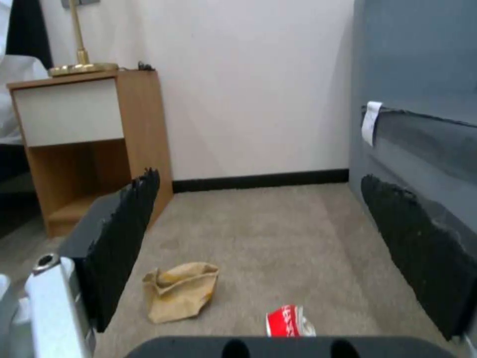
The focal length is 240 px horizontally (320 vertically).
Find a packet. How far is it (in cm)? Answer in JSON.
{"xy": [288, 320], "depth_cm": 49.6}
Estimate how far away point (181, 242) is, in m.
0.835
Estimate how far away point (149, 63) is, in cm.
108.8
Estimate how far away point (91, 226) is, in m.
0.080
